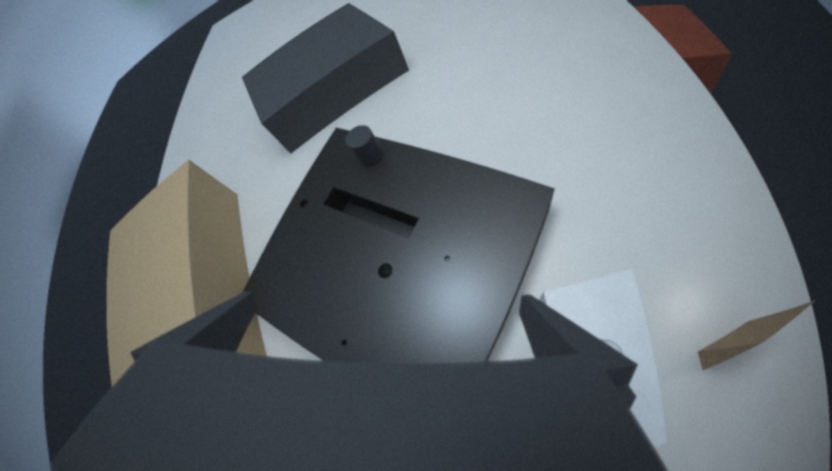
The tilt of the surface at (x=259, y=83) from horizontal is 0 deg.
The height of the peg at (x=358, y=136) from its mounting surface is 3 centimeters.
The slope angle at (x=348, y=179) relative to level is 0 deg.
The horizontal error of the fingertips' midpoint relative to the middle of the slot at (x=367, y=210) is 9 centimeters.
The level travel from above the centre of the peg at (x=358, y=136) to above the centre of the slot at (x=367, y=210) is 5 centimeters.
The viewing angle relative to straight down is 26 deg.
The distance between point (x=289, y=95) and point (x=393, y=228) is 16 centimeters.
